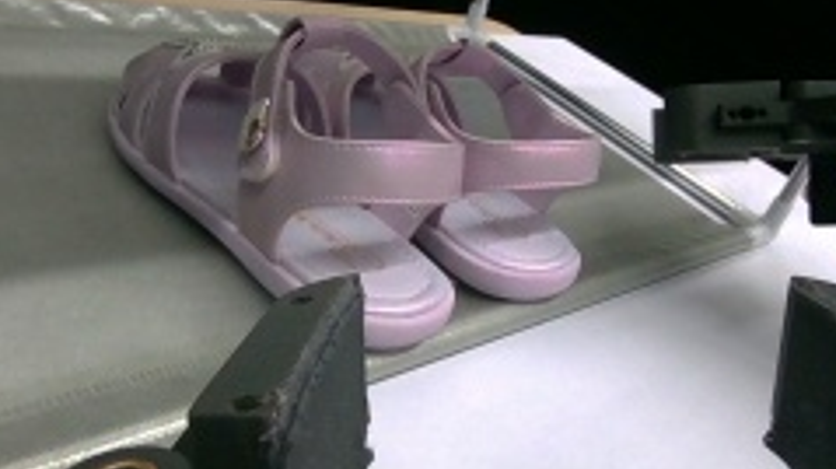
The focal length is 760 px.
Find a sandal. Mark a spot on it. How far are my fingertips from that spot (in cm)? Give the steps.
Where the fingertips would meet: at (571, 331), depth ~ 11.4 cm
Sandal: at (288, 204), depth ~ 21.5 cm
Forward = object depth - fingertip depth = 21.5 - 11.4 = 10.1 cm
Right of the fingertips ~ -7.1 cm
Down from the fingertips ~ -2.9 cm
Straight-line distance = sqrt(forward**2 + right**2 + down**2) = sqrt(10.1**2 + (-7.1)**2 + (-2.9)**2) = 12.7 cm
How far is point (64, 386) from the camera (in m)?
0.187
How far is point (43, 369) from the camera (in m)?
0.189
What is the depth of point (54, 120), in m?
0.276
